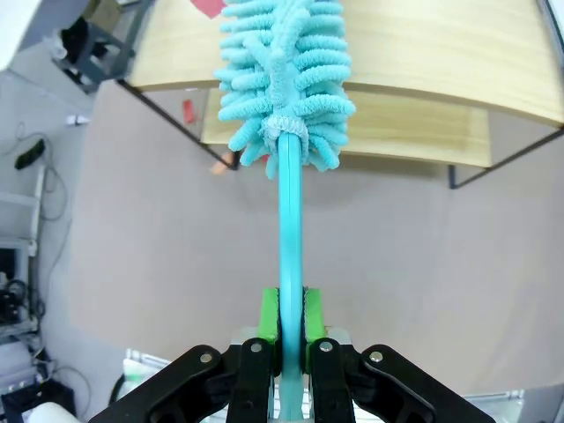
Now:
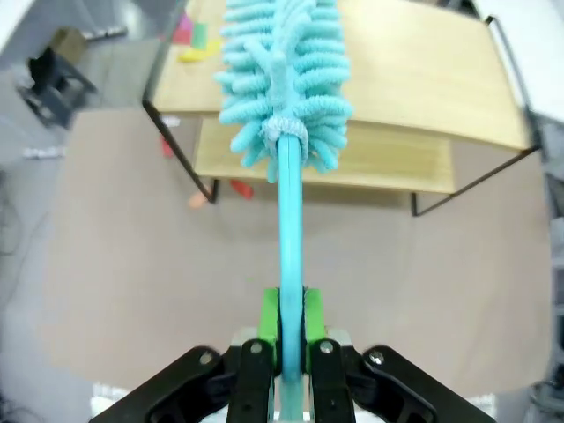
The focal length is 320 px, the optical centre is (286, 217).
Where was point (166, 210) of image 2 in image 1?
[187, 177]
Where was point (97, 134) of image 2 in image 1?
[120, 103]
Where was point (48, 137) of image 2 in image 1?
[89, 103]
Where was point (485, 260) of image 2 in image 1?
[525, 242]
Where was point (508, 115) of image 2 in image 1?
[548, 82]
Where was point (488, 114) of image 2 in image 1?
[524, 79]
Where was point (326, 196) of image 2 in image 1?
[354, 162]
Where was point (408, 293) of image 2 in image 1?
[438, 272]
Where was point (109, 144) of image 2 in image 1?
[132, 112]
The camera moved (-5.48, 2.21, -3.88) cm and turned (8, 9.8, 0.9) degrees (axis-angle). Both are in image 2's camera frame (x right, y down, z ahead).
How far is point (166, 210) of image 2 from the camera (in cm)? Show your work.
Match in image 1: (187, 177)
Lens distortion: too large to triangulate
Estimated depth ≈ 59.4 cm
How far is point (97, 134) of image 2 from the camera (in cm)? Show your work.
Match in image 1: (120, 103)
Lens distortion: too large to triangulate
Estimated depth ≈ 63.0 cm
